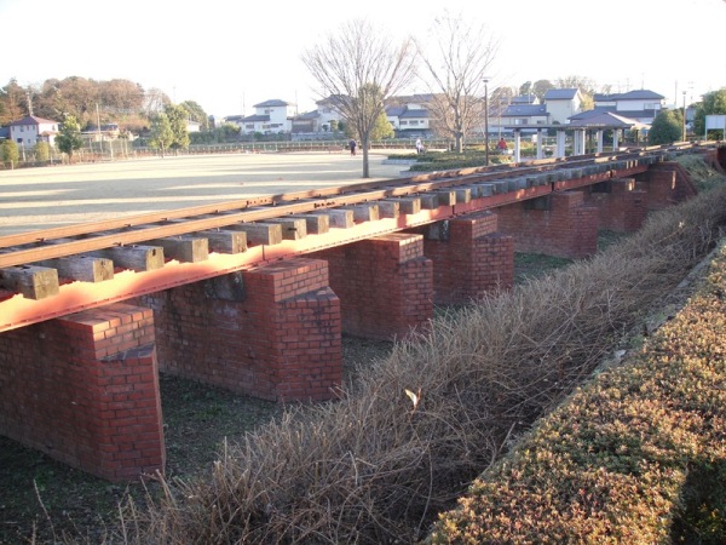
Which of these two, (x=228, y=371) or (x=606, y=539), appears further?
(x=228, y=371)

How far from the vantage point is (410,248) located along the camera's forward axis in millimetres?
8523

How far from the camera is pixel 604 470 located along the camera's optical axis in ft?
9.52

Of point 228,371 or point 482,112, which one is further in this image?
point 482,112

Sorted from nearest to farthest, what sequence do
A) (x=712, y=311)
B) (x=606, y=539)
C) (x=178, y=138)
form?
(x=606, y=539)
(x=712, y=311)
(x=178, y=138)

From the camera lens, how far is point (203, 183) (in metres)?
26.0

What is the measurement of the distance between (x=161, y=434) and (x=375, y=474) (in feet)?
7.35

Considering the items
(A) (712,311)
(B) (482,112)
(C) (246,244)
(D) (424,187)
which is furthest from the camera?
(B) (482,112)

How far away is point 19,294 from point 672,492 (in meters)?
3.78

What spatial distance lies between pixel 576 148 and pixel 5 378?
26.2 m

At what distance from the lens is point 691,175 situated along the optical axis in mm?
19688

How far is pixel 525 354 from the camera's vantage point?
511 cm

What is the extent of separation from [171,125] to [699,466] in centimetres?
6141

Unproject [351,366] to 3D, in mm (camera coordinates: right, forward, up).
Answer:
(-122, 7895, -998)

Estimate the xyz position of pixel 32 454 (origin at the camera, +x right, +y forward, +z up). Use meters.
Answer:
(-2.51, 5.62, -1.38)

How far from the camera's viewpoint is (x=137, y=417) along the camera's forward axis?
16.8ft

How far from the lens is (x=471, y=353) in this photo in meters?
4.88

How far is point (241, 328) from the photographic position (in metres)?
6.82

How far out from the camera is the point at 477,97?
131 ft

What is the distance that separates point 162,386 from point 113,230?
157 centimetres

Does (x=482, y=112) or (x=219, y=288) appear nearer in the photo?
(x=219, y=288)

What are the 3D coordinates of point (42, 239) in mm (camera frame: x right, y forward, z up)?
(-2706, 6270, 281)

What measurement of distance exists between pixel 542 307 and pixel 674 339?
1.58 m
